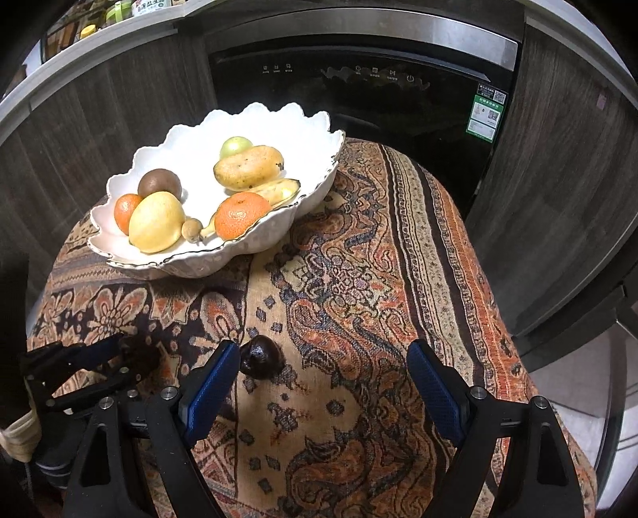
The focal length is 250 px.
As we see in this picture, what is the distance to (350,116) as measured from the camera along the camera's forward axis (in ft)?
1.195

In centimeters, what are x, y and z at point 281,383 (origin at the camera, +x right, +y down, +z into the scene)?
(-2.7, 7.1, 14.9)

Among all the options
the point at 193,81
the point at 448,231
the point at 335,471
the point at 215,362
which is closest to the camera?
the point at 215,362

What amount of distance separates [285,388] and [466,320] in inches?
5.64

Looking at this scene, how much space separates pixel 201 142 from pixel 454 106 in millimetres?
369

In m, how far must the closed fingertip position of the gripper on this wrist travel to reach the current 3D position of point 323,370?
0.034

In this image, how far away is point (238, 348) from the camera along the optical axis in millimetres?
108

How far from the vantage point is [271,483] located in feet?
0.356

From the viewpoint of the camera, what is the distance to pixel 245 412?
138 millimetres

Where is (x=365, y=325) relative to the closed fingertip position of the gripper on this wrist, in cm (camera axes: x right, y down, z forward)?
(3.0, -0.1, 4.0)

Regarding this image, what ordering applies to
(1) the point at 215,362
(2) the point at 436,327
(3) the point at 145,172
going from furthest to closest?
(3) the point at 145,172
(2) the point at 436,327
(1) the point at 215,362

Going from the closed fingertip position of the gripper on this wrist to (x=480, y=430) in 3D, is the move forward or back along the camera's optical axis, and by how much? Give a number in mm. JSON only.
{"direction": "back", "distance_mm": 78}

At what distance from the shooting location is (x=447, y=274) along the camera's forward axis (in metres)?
0.191

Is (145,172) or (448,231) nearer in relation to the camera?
(448,231)

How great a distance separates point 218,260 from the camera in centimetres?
15.3

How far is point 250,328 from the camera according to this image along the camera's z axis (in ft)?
0.570

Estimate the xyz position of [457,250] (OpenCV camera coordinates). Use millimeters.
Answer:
(127, -23, 206)

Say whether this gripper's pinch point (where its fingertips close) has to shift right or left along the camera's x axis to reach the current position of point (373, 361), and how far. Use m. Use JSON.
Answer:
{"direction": "right", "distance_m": 0.032}

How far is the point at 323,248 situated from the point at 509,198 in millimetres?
344

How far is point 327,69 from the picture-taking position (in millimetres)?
303

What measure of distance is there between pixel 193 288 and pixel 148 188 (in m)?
0.134

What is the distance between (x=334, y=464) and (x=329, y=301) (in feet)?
0.375

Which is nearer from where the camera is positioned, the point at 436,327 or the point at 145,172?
the point at 436,327

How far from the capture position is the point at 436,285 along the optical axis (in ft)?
0.607

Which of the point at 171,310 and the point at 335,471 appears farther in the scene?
the point at 171,310

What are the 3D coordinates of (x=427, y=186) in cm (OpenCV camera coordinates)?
(12.6, -10.5, 26.2)

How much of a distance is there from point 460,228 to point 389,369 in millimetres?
166
